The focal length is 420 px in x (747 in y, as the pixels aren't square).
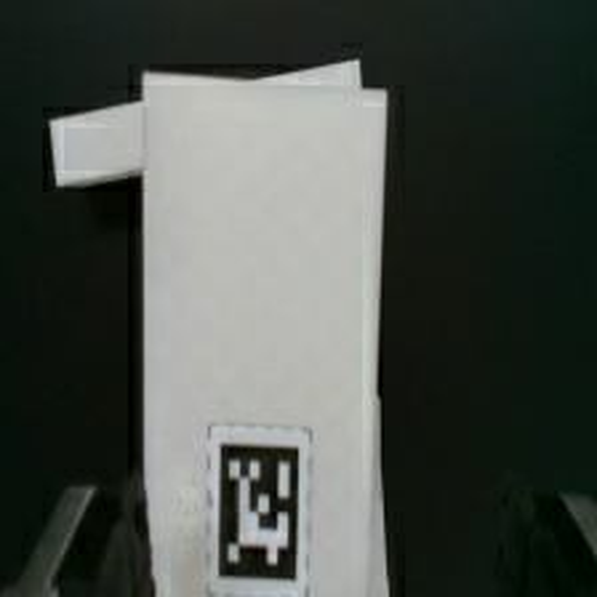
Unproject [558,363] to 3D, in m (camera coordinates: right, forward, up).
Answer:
(0.164, 0.272, -0.025)

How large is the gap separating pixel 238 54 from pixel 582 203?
0.723ft

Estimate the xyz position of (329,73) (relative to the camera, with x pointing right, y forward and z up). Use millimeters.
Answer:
(15, 246, 73)

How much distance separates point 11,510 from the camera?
27.7cm

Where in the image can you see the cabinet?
(267, 267)

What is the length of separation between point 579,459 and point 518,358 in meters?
0.057

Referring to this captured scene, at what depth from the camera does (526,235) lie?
266 mm

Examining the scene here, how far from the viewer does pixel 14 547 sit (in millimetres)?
279

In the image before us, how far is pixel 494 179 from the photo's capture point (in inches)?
10.38

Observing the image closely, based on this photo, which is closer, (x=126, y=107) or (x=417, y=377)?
(x=126, y=107)

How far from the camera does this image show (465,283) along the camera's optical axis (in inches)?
10.54

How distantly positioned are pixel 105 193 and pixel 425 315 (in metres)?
0.205

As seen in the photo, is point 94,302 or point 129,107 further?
point 94,302

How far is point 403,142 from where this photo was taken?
26.1 centimetres

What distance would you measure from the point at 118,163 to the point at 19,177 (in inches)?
3.18

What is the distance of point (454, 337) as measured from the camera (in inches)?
10.63

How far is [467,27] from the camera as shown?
0.841ft

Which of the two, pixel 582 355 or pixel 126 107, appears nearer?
pixel 126 107
